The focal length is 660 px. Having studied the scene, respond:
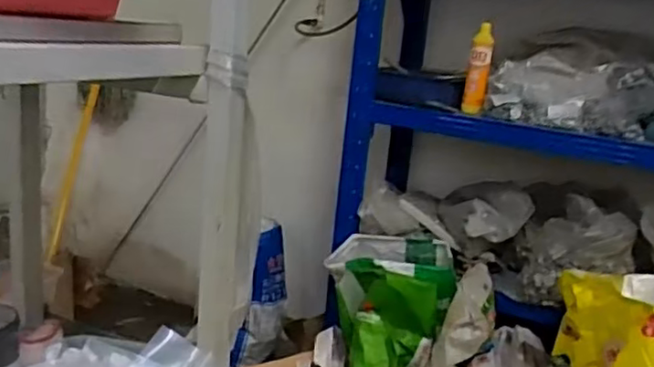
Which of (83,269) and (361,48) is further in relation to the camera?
(83,269)

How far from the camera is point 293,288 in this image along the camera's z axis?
7.836ft

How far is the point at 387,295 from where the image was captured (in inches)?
65.48

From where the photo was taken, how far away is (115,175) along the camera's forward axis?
2680 millimetres

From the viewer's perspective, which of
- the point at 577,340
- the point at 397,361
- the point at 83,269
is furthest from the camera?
the point at 83,269

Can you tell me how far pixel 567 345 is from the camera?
1527 millimetres

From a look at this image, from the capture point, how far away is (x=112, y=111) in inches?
99.06

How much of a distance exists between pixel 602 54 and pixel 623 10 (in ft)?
0.447

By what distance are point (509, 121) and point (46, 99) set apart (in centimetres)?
164.0

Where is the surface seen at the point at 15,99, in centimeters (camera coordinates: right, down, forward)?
(-105.8, -28.3, 223.9)

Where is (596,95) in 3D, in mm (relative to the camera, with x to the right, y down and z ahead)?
(677, -221, 1656)

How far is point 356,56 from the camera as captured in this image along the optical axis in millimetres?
1828

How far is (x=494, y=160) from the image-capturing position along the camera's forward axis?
1.956 meters

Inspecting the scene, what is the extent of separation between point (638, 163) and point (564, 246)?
284mm

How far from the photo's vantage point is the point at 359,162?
1.873 meters

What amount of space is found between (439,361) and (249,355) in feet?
2.785

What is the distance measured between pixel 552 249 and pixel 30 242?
1221 millimetres

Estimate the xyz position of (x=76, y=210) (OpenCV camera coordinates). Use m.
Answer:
(-1.058, 0.114, 2.787)

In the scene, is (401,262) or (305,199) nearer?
(401,262)

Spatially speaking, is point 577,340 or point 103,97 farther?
point 103,97

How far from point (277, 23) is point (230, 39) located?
165mm

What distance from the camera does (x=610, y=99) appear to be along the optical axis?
5.285 ft

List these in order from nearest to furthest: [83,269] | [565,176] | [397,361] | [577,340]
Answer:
1. [577,340]
2. [397,361]
3. [565,176]
4. [83,269]
